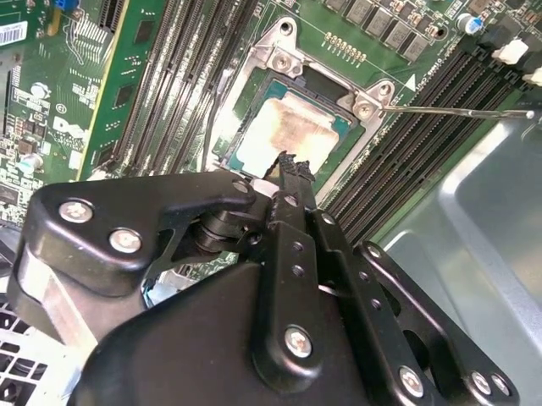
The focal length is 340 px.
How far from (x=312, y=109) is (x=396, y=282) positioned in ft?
0.31

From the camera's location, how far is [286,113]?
0.17 meters

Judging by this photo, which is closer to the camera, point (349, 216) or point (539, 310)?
point (539, 310)

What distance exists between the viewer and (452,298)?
159 millimetres

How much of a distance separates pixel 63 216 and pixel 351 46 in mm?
137

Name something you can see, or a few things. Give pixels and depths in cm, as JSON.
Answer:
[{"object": "socket", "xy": [312, 82], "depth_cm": 16.0}]

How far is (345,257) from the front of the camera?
4.01 inches

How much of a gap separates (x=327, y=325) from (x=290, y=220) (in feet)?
0.13

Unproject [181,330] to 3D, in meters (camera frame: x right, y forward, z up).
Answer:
(-0.016, 0.060, -0.023)

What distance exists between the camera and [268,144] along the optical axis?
0.17 metres

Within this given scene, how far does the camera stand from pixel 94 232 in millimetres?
66

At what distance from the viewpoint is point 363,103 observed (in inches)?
6.33

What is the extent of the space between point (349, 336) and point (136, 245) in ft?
0.17

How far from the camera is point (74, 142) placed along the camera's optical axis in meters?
0.18

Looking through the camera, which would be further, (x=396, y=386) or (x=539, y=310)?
(x=539, y=310)

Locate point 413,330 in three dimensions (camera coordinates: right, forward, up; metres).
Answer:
(0.044, 0.102, -0.039)

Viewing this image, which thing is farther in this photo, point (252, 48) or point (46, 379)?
point (46, 379)

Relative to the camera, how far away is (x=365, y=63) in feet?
0.51
